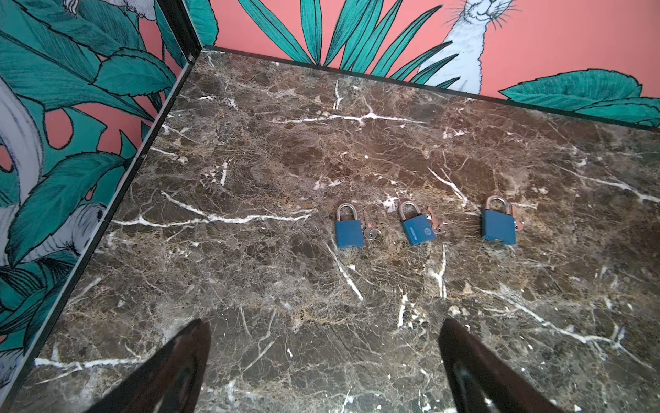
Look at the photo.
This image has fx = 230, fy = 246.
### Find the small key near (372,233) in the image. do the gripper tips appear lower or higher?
In the image, the gripper tips appear lower than the small key near (372,233).

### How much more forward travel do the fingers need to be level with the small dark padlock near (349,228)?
The small dark padlock near (349,228): 21.7 centimeters.

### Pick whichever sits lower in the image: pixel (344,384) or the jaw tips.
In the image, pixel (344,384) appears lower than the jaw tips.

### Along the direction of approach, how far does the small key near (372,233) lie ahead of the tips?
Close to 22.3 centimeters.

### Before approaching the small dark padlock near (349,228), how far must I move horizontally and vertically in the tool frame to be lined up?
It's 4.1 centimeters right and 9.6 centimeters down.

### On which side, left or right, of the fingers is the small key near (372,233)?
Pretty sure it's right.

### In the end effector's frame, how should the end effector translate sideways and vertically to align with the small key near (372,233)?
You'd move 7.6 centimeters right and 10.8 centimeters down.

